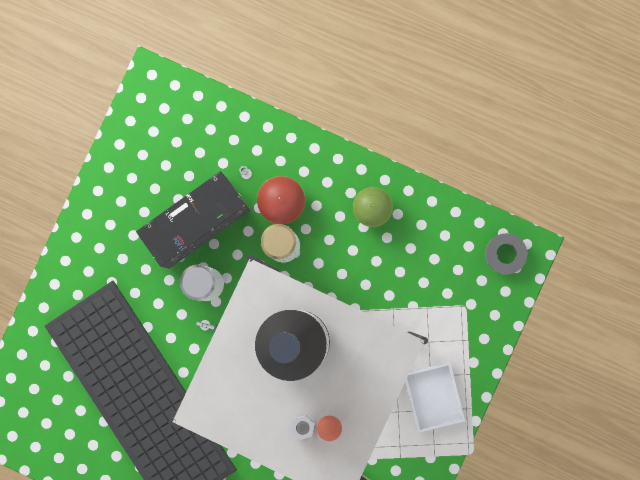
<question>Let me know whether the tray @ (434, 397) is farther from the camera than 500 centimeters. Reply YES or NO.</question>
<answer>NO.</answer>
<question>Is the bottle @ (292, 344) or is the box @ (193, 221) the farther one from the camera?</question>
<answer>The box.</answer>
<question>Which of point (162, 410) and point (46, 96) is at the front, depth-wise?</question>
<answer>Point (162, 410).</answer>
